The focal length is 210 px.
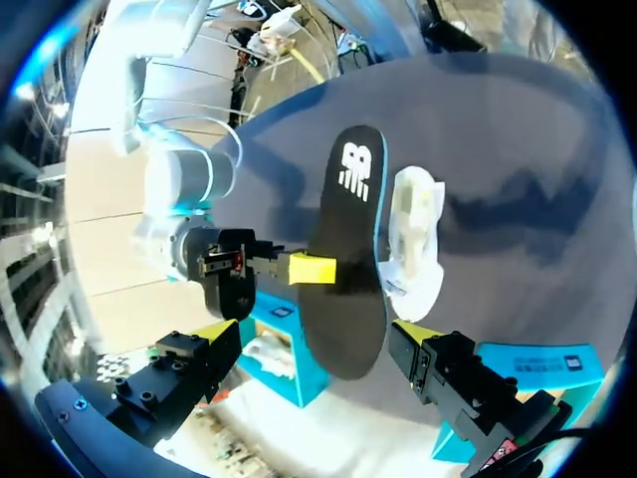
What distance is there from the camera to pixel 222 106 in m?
1.853

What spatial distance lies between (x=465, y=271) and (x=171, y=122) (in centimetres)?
237.1

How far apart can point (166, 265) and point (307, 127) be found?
0.481 meters

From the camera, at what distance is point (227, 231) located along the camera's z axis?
0.211 meters

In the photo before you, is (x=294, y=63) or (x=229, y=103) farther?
(x=229, y=103)

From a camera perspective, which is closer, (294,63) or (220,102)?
(294,63)

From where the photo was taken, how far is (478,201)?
30.0cm

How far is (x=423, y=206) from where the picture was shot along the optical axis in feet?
0.969

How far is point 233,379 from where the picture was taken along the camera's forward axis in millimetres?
2951

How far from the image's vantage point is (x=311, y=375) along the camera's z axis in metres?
0.514

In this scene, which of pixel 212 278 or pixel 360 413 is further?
pixel 360 413

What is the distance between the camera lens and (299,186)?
56.0cm

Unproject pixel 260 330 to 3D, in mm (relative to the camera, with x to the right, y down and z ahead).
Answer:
(-229, 349, 786)

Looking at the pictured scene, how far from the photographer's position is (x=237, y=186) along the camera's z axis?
74.9 cm

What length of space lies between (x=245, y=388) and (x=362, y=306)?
402.8cm

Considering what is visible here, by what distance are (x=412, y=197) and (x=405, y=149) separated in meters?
0.141

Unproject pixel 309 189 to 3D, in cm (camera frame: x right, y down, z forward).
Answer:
(-2.0, -14.2, 53.9)
